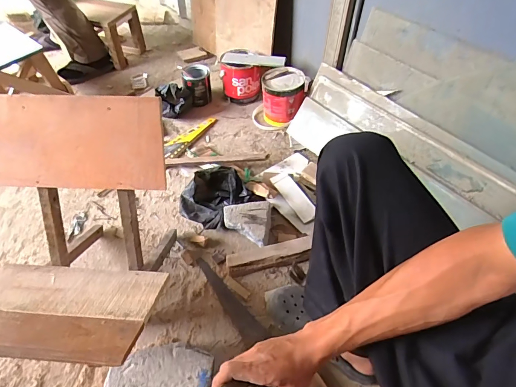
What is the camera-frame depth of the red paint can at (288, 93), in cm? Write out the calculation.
Opposite edges: (283, 66), (283, 125)
Real span parallel to the image plane ≈ 21.8 cm
Span in pixels = 125 − 66 = 59 px
Focal length ≈ 340 px
Depth = focal length × real span / span in pixels = 340 × 21.8 / 59 = 125.6 cm
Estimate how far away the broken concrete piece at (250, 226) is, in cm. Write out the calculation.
Opposite edges: (224, 223), (271, 223)
Real span parallel to the image plane ≈ 12.7 cm
Span in pixels = 271 − 224 = 47 px
Depth = focal length × real span / span in pixels = 340 × 12.7 / 47 = 91.9 cm
